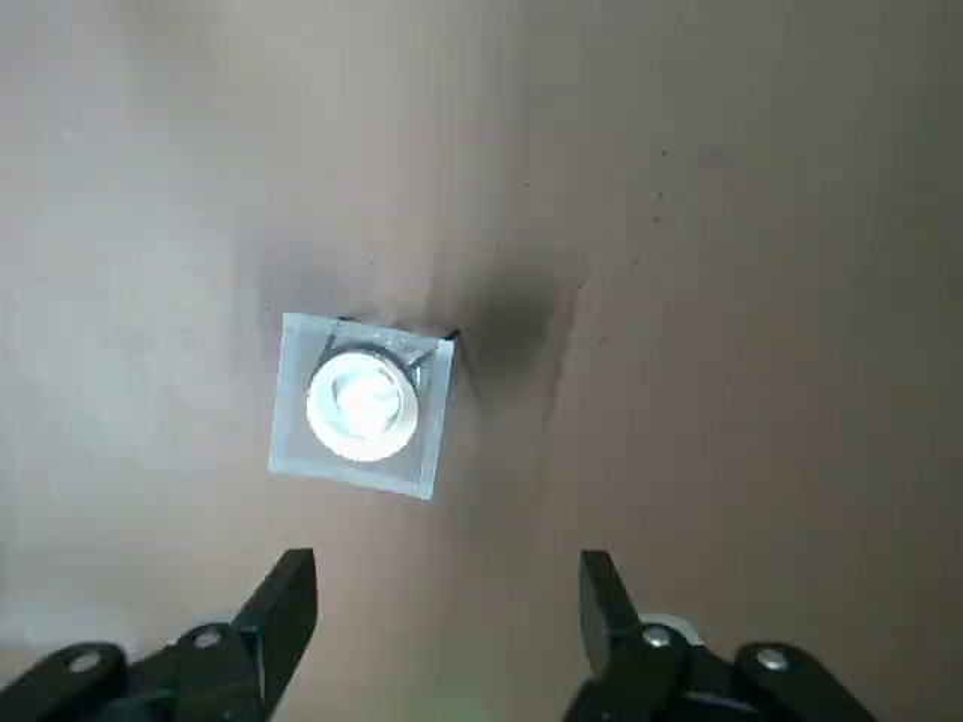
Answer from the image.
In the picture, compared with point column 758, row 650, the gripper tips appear higher.
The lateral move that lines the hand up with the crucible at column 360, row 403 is 8 centimetres left.
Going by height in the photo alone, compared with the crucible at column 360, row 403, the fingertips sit lower.
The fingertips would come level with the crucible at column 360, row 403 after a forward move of 27 centimetres.
